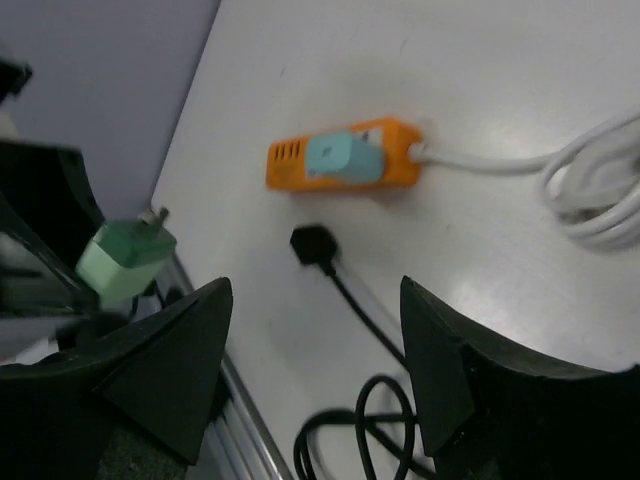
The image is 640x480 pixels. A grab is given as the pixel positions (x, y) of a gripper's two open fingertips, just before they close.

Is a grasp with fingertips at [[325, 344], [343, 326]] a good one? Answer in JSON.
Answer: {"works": false, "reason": "misses"}

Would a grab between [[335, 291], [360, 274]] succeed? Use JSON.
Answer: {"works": true}

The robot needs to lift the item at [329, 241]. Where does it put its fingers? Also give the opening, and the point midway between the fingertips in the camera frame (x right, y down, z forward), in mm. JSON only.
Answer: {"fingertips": [[342, 300], [362, 279]], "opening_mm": 28, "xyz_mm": [21, 45, 338]}

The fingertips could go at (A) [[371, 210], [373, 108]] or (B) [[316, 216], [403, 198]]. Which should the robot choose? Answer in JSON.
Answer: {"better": "A", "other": "misses"}

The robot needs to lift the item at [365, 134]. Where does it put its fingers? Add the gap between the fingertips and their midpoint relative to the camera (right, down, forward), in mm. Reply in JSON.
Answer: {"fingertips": [[320, 201], [384, 108]], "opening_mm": 87, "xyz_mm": [17, -61, 300]}

